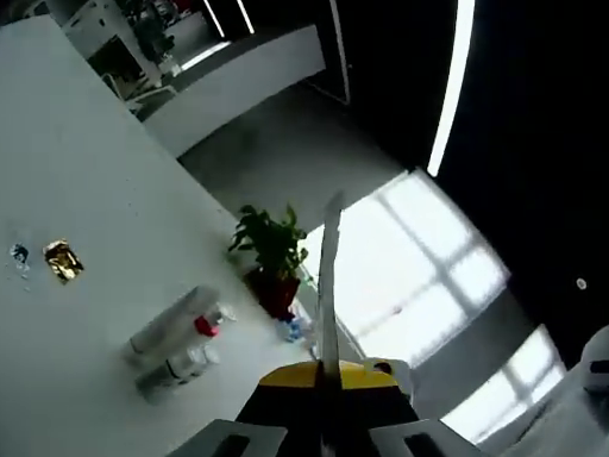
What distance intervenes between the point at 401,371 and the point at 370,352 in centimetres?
223.8

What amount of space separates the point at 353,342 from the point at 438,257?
4.019 feet

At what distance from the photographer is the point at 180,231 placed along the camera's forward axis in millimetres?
741

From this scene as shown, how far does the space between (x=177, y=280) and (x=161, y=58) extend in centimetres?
418.2

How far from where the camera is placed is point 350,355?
7.048 feet

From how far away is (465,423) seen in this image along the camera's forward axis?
154.1 cm

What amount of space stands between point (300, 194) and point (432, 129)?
1.714m

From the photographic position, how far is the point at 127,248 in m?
0.427

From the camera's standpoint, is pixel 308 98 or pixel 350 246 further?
pixel 308 98

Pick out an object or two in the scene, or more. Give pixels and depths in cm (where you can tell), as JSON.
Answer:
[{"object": "potted plant", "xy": [271, 260], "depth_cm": 102.4}, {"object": "thin flat packet", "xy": [330, 265]}, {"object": "white tube", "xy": [171, 323], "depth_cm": 26.2}, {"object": "gold wrapper", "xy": [62, 261]}, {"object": "clear bottle", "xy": [174, 373]}, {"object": "red-capped bottle", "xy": [208, 325], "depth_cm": 31.1}]

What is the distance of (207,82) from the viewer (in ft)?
7.445

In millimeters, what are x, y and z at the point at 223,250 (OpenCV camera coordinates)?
(-351, 90, 1041)

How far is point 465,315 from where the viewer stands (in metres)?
2.038

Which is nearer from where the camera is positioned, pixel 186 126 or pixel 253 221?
pixel 253 221

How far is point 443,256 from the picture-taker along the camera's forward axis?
2329 millimetres

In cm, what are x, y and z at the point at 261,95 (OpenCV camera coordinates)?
(-55.5, -164.4, 278.6)

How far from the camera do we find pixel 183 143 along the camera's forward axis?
2.682 meters

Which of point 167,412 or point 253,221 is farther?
point 253,221
